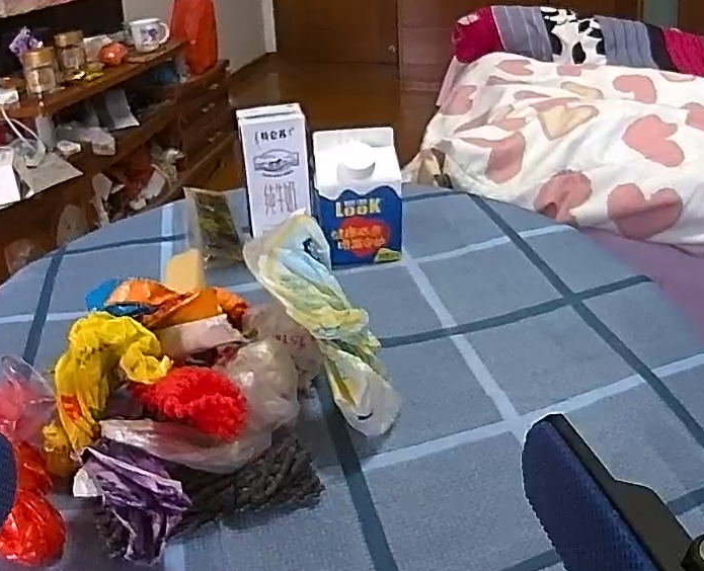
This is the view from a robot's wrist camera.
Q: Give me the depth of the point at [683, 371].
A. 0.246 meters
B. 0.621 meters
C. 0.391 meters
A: C
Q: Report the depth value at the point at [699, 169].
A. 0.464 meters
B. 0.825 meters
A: B
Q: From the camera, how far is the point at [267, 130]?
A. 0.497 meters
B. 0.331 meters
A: A
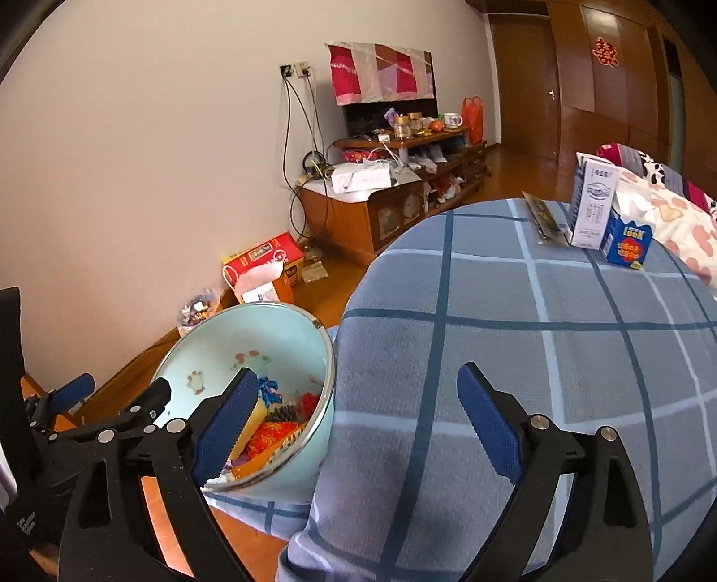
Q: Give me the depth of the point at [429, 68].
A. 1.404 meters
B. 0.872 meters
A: A
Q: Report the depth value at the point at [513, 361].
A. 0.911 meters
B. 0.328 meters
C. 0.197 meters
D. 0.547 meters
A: C
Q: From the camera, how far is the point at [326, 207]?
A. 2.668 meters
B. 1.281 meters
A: B
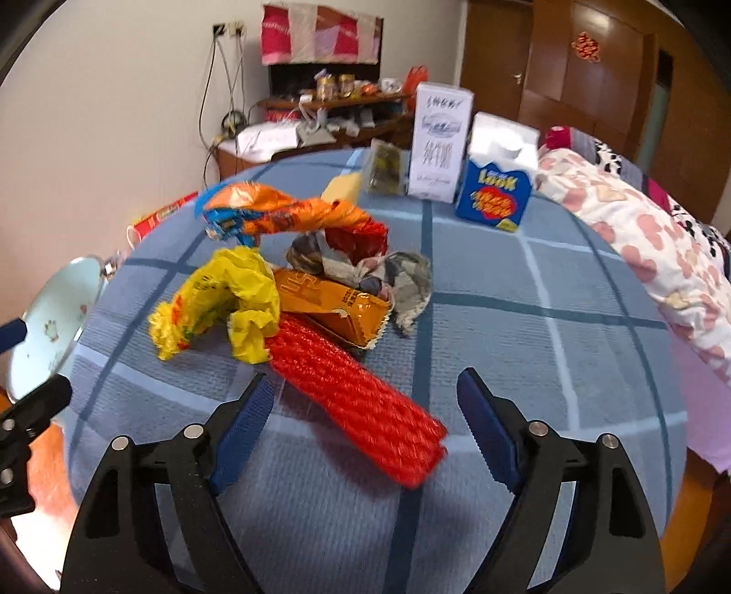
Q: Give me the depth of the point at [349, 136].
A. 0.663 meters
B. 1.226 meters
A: B
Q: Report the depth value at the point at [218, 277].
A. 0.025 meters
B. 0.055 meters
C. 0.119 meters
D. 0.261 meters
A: C
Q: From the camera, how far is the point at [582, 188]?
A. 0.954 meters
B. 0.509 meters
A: B
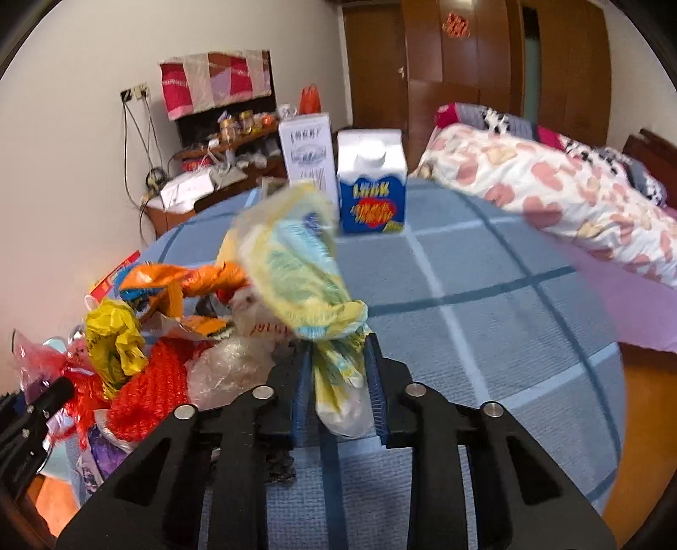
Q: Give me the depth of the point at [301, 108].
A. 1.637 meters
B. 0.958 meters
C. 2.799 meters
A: A
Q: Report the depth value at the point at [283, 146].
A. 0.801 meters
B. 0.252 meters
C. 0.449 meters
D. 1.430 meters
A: B
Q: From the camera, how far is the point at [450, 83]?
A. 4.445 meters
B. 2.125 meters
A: B
